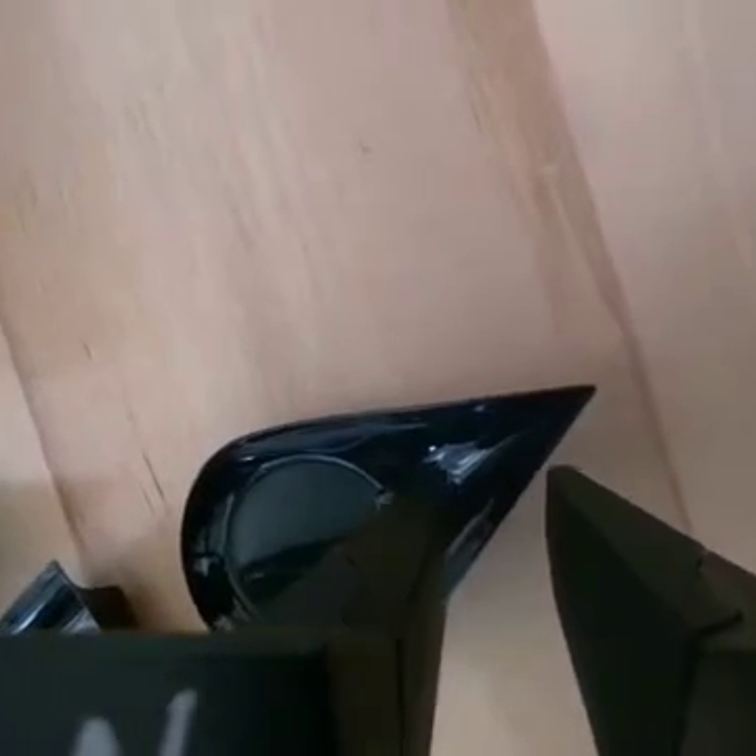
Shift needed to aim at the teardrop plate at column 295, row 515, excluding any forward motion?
Left 3.3 centimetres; down 0.2 centimetres.
